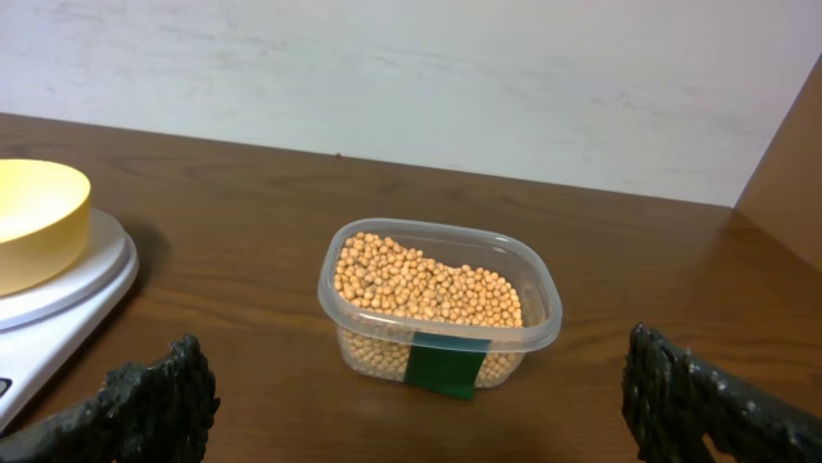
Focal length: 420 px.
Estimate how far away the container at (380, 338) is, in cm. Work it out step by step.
True size ≈ 15.0 cm
Edges: (319, 292), (562, 315)
Apparent size = √((562 − 319)² + (315 − 292)²) = 244 px
Distance = focal length × true size ÷ apparent size = 420 × 15.0 ÷ 244 = 25.8 cm
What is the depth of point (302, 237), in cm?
41.8
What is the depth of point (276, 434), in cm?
24.4
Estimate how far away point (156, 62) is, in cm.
53.6
